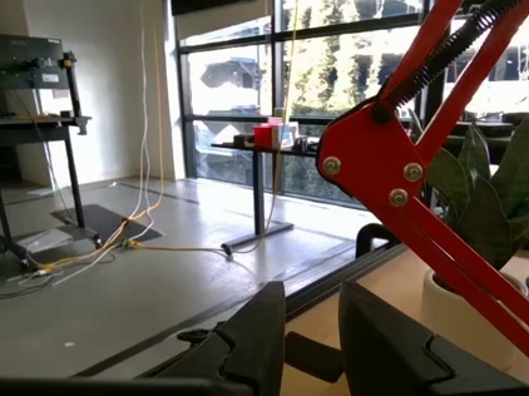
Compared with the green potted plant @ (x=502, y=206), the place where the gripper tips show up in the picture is lower.
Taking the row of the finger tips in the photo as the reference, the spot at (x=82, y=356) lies below it.
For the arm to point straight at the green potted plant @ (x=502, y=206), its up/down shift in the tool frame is 4.9 cm down.
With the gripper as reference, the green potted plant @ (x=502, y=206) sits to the right.
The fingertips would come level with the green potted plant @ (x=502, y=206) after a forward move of 25.5 cm.
